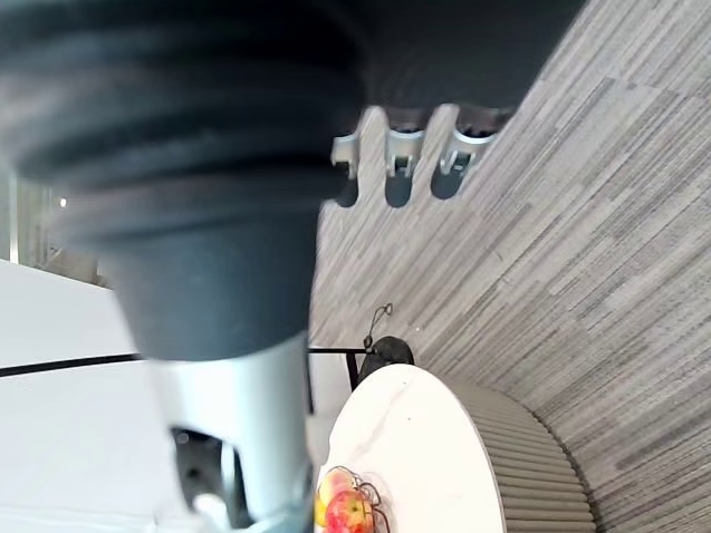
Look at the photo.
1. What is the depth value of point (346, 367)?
In camera coordinates, point (346, 367) has a depth of 154.0 cm.
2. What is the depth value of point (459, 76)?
In camera coordinates, point (459, 76) has a depth of 6.2 cm.
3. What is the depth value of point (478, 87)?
In camera coordinates, point (478, 87) has a depth of 6.4 cm.
